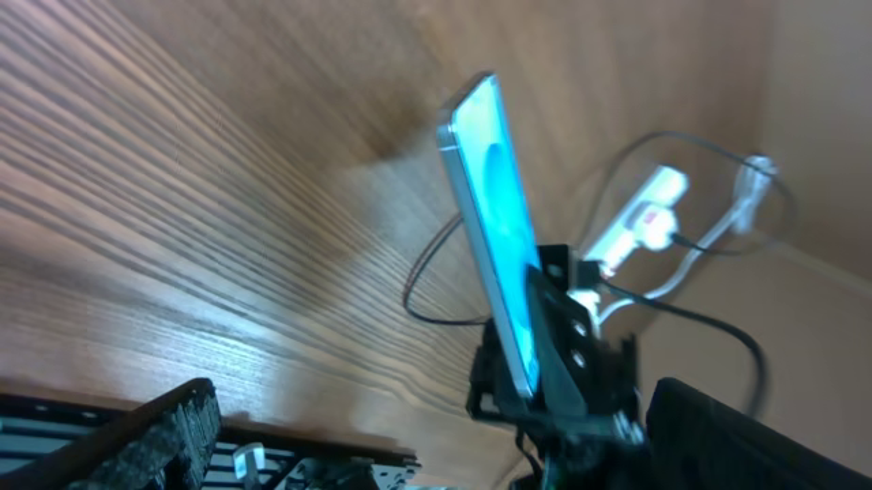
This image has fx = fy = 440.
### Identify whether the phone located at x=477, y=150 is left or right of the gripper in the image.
Confirmed: right.

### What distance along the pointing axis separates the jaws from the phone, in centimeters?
10.2 centimetres or so.

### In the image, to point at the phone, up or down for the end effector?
It has to go up to point at the phone.

